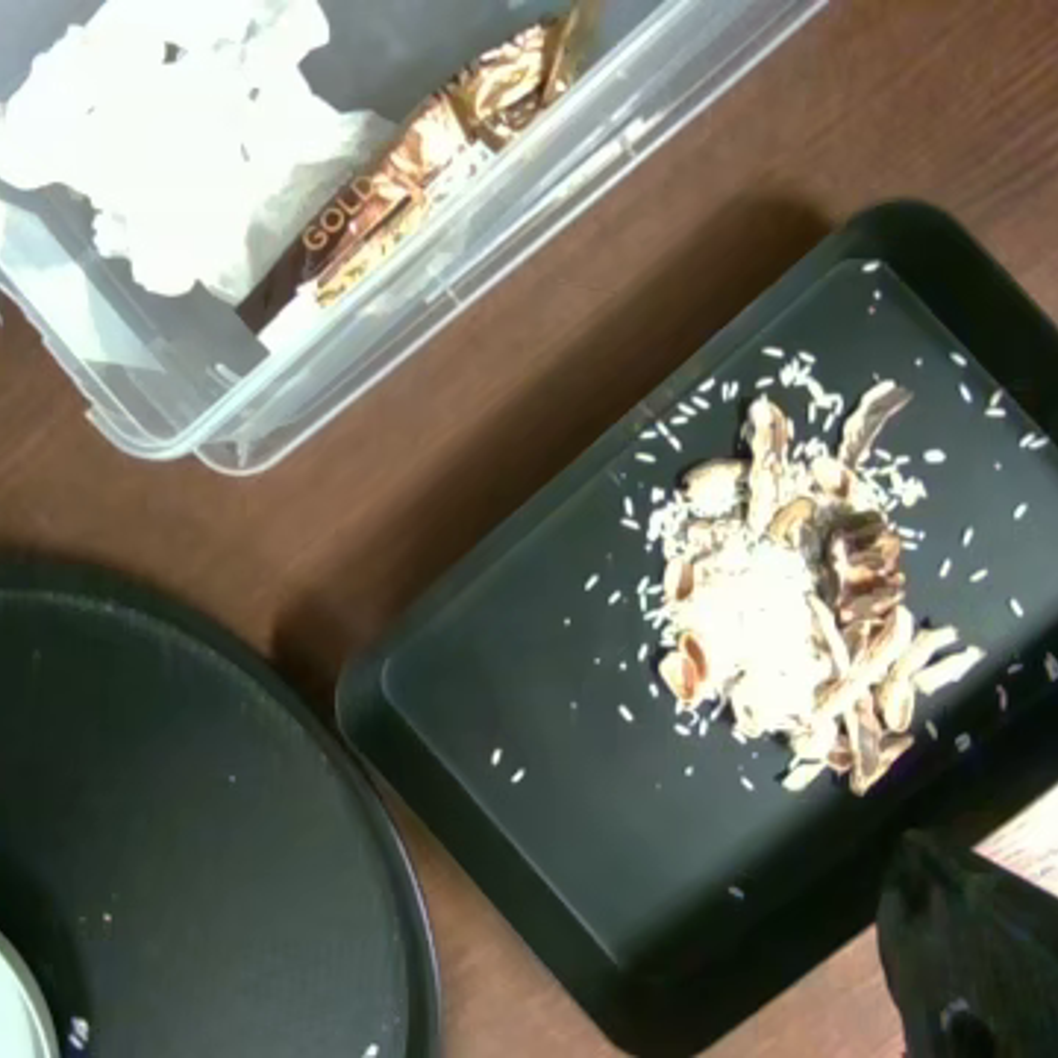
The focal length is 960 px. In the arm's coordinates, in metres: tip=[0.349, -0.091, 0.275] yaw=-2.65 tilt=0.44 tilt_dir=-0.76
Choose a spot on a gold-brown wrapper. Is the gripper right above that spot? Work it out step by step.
Gold-brown wrapper: at (504, 89)
Going straight down, the gripper lands at: (528, 605)
Gap right in the picture ≈ -0.010 m
Gap up in the picture ≈ 0.185 m
Picture right, in the arm's axes = (cos(yaw), sin(yaw)) = (cos(-2.65), sin(-2.65)) = (-0.882, -0.472)
Picture up, in the arm's axes = (-sin(yaw), cos(yaw)) = (0.472, -0.882)
Move = gap right × picture right + gap up × picture up = -0.010 × (-0.882, -0.472) + 0.185 × (0.472, -0.882) = (0.096, -0.158) m
Target = tip + move = (0.349, -0.091) + (0.096, -0.158) = (0.445, -0.249) m
Distance to move = √(0.096² + (-0.158)²) = 0.185 m
Lined up (within 0.02 m)? 0.185 ≥ 0.02, so no
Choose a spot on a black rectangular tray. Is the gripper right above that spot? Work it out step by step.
Black rectangular tray: at (680, 880)
Going straight down, the gripper lands at: (528, 605)
Gap right in the picture ≈ 0.060 m
Gap up in the picture ≈ -0.106 m
Picture right, in the arm's axes = (cos(yaw), sin(yaw)) = (cos(-2.65), sin(-2.65)) = (-0.882, -0.472)
Picture up, in the arm's axes = (-sin(yaw), cos(yaw)) = (0.472, -0.882)
Move = gap right × picture right + gap up × picture up = 0.060 × (-0.882, -0.472) + (-0.106) × (0.472, -0.882) = (-0.103, 0.065) m
Target = tip + move = (0.349, -0.091) + (-0.103, 0.065) = (0.246, -0.026) m
Distance to move = √((-0.103)² + 0.065²) = 0.122 m
Lined up (within 0.02 m)? 0.122 ≥ 0.02, so no
